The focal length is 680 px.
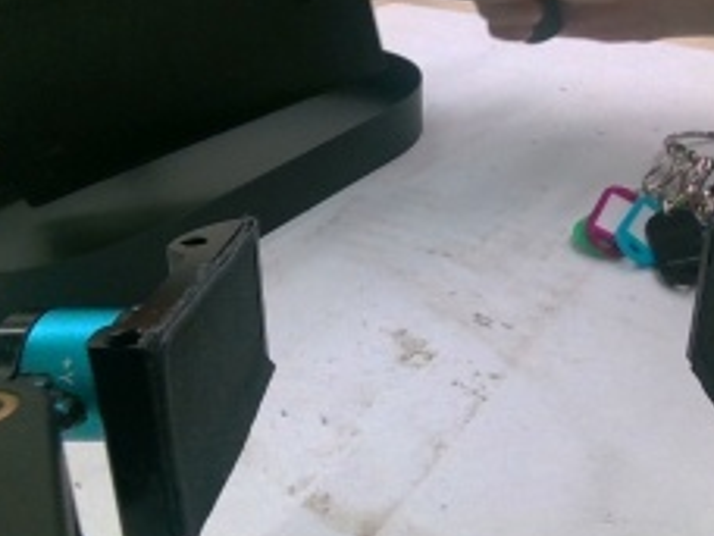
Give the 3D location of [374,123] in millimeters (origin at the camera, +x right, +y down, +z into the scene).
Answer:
(10, -75, 354)

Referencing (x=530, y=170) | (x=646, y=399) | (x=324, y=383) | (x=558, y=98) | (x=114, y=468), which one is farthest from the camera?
(x=558, y=98)

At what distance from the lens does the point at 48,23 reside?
305mm

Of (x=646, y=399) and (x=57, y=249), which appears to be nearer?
(x=646, y=399)

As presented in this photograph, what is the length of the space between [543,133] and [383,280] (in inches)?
6.65

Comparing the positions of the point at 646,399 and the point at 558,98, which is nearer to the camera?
the point at 646,399

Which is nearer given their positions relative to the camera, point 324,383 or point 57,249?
point 324,383

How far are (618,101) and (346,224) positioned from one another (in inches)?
8.68

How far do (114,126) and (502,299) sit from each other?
20.8cm

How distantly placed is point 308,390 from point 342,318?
4.0 cm

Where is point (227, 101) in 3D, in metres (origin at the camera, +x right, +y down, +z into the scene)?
(-0.066, -0.087, 0.360)

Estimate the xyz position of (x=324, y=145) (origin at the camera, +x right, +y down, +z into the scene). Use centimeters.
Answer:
(-1.5, -5.9, 33.1)

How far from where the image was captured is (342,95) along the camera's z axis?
464 mm

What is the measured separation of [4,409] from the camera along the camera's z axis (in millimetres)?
70

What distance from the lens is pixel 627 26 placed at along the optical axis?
1.115 feet

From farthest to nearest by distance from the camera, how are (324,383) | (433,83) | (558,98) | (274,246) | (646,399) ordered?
(433,83), (558,98), (274,246), (324,383), (646,399)

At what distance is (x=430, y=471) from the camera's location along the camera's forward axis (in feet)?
0.667

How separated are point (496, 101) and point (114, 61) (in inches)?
9.30

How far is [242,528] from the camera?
195 mm

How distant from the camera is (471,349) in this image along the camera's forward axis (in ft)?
0.808

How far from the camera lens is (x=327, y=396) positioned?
9.21 inches

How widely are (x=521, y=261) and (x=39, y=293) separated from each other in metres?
0.192

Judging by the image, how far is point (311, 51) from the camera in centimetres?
36.4
